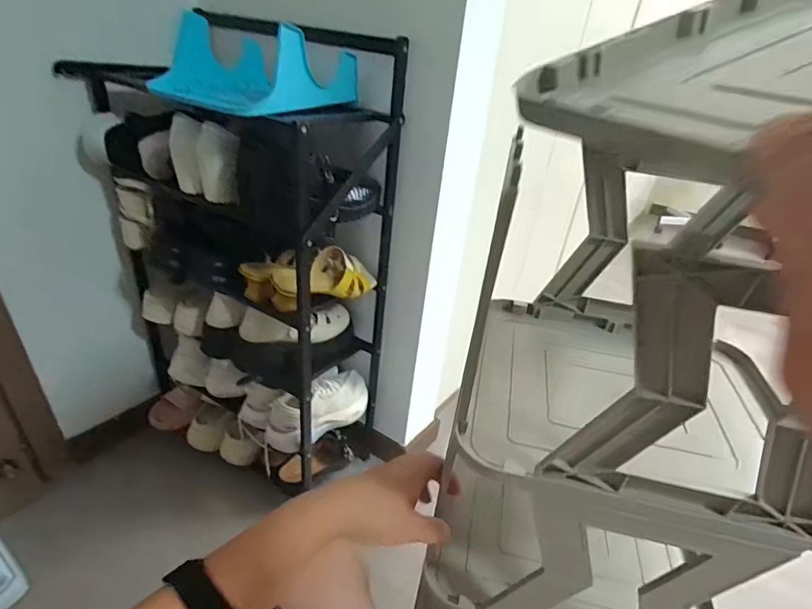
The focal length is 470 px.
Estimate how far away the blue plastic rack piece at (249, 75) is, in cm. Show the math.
Opposite edges: (157, 76), (356, 104)
Real size ≈ 29.5 cm
Size in the image = √((356 - 157)² + (104 - 76)²) = 201 px
Distance = focal length · real size / size in the image = 470 · 29.5 / 201 = 69.0 cm
